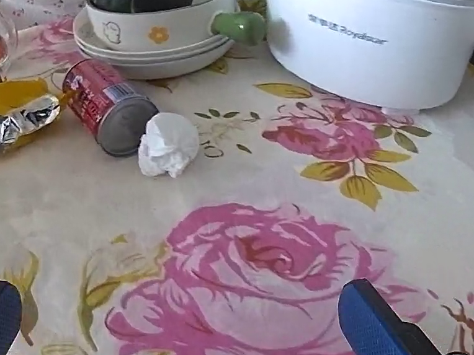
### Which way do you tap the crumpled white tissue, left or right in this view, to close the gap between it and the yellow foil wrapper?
left

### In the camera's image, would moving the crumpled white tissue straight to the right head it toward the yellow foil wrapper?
no

